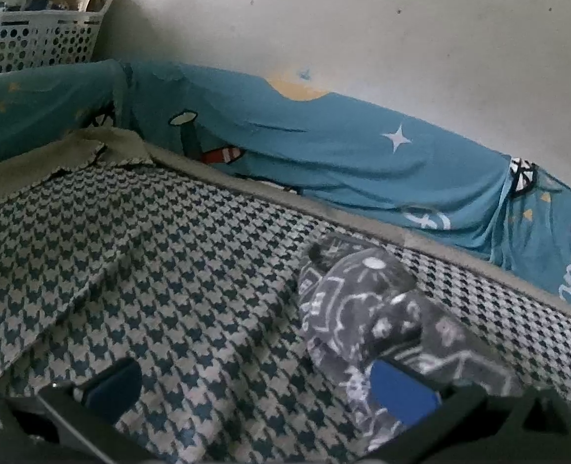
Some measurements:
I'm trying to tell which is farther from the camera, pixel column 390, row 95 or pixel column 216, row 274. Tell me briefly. I'd go with pixel column 390, row 95.
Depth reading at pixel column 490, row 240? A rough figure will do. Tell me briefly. The camera is 20 inches from pixel column 490, row 240.
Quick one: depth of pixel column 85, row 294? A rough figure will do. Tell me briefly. The depth is 11 inches.
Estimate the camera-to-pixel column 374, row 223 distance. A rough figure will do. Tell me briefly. Close to 21 inches.
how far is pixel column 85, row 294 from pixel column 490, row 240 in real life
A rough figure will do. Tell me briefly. 21 inches or so.
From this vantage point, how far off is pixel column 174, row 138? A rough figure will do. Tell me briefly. Around 24 inches.
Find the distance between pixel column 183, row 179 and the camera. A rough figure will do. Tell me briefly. 22 inches or so.
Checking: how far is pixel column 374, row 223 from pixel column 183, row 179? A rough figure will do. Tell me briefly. Roughly 12 inches in a straight line.
